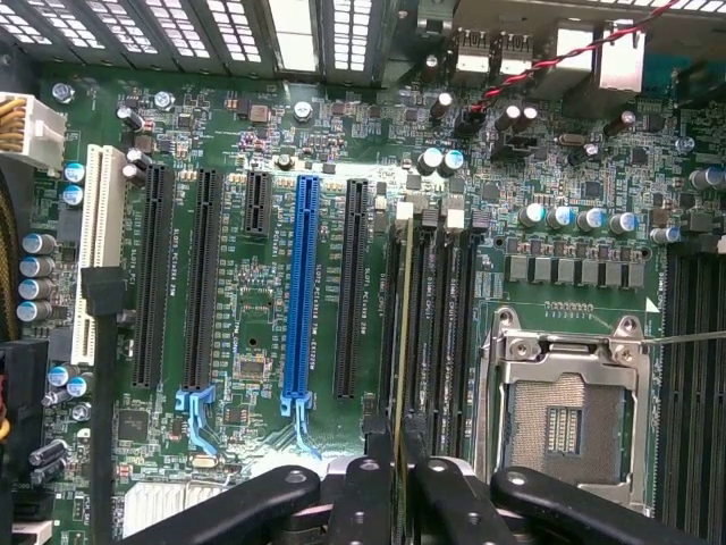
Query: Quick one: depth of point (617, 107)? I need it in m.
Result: Its depth is about 0.183 m.
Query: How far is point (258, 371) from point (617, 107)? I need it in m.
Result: Approximately 0.186 m.
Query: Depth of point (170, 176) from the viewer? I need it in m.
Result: Close to 0.185 m.
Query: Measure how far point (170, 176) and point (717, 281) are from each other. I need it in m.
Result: Approximately 0.241 m.
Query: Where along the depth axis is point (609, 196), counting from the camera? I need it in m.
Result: The camera is 0.197 m from point (609, 196).
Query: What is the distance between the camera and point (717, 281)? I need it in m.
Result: The depth is 0.195 m.
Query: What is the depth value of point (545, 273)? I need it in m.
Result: 0.189 m.
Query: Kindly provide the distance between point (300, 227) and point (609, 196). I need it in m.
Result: Straight line: 0.137 m.
